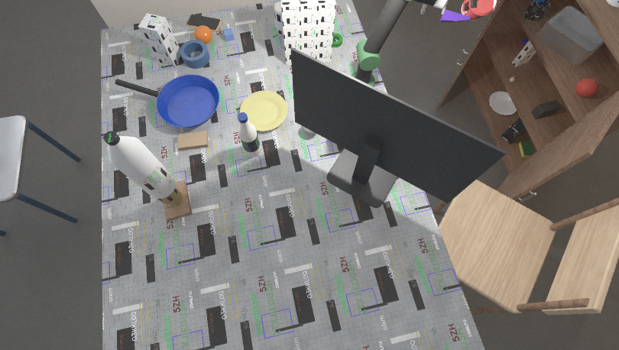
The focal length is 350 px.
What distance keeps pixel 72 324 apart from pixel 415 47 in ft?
8.557

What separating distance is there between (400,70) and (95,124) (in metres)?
1.994

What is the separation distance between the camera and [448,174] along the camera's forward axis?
37.55 inches

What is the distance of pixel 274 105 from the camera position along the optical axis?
4.535 feet

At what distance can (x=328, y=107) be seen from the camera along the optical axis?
3.297 ft

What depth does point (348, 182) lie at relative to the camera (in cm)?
125.2

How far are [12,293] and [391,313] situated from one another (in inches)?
75.87

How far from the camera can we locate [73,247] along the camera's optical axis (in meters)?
1.895

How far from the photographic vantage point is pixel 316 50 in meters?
1.396

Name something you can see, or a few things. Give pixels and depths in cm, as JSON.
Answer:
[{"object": "jar", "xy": [479, 4], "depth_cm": 104.9}, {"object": "pan", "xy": [183, 99], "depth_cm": 139.2}, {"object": "bottle", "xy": [139, 165], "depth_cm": 88.6}, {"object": "box", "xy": [192, 140], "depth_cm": 130.1}]

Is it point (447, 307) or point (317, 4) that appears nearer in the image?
point (447, 307)

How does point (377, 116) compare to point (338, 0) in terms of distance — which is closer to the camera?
point (377, 116)

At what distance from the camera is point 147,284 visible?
112.2cm

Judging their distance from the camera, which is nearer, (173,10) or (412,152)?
(412,152)

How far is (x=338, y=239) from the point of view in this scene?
1.182 meters

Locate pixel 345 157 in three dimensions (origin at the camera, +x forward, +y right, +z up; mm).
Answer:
(1289, 134, 63)

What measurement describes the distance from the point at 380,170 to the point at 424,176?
25.2 centimetres

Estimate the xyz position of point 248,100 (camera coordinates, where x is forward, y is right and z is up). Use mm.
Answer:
(1378, -237, 292)
